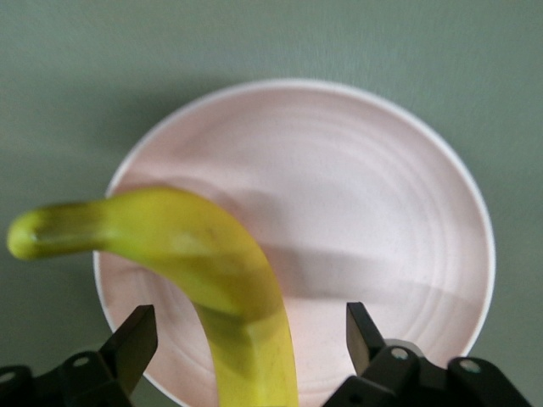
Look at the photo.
Prompt: Is the robot's tool lined up with the plate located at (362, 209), allowing 4 cm of error? Answer yes or no.
Response: No

Prompt: Test item: indicate whether the banana is located left or right of the gripper.
Response: left

Prompt: vertical offset, wrist-cam image, gripper line to the banana
Answer in cm. Digits only. Count up as positive.
Response: 5.0

